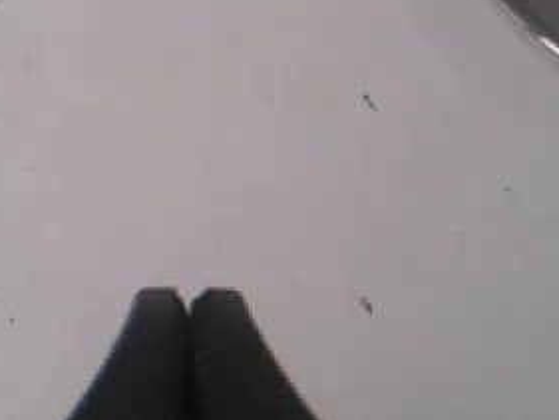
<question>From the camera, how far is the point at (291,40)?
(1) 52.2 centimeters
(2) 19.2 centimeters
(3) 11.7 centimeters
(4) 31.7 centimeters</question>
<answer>4</answer>
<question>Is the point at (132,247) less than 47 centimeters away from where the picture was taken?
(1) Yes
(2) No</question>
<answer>1</answer>
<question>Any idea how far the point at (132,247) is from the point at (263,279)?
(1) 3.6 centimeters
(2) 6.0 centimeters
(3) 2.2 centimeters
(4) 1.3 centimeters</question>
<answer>1</answer>
